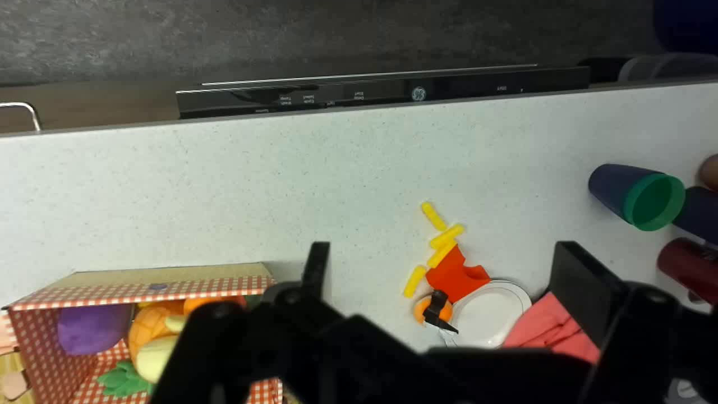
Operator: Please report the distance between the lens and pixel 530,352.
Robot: 96 mm
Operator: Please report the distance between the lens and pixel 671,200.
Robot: 564 mm
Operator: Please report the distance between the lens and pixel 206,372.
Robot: 87 mm
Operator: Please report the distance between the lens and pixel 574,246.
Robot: 146 mm
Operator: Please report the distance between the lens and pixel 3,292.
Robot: 509 mm
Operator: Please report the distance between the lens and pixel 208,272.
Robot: 538 mm
